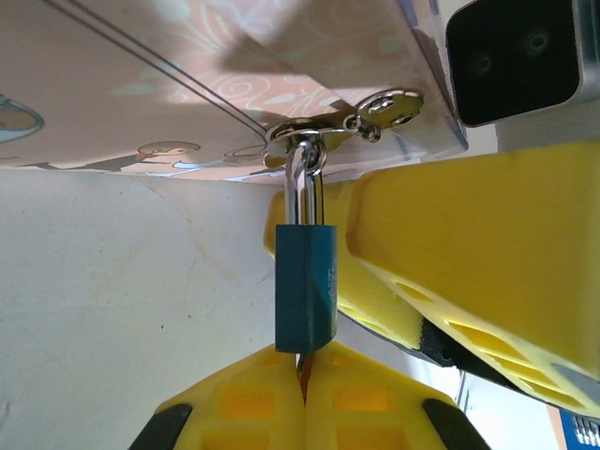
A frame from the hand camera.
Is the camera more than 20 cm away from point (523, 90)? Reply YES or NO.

NO

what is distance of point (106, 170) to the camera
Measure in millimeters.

96

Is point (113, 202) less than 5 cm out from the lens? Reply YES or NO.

NO

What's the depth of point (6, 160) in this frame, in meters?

0.075

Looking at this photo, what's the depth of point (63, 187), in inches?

3.6

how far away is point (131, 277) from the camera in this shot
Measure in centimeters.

10.3

